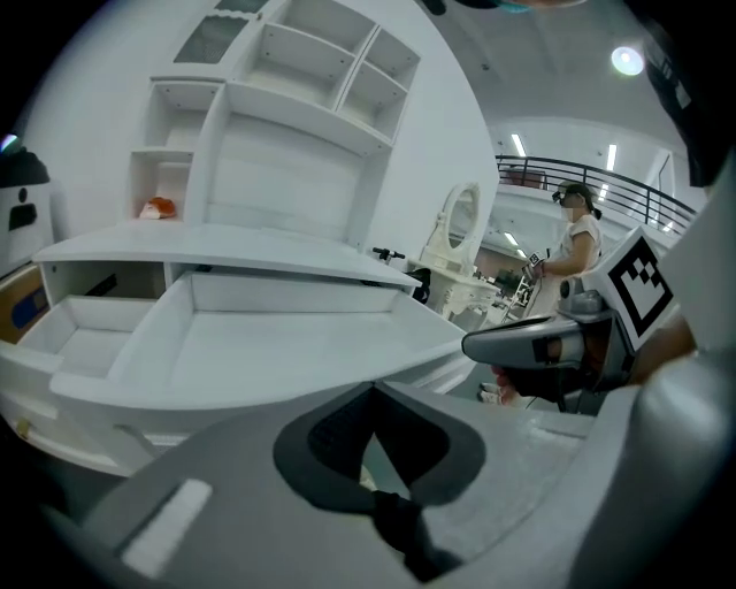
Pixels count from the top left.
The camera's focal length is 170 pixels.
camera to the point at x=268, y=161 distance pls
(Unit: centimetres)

58.2 cm

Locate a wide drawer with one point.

x=265, y=345

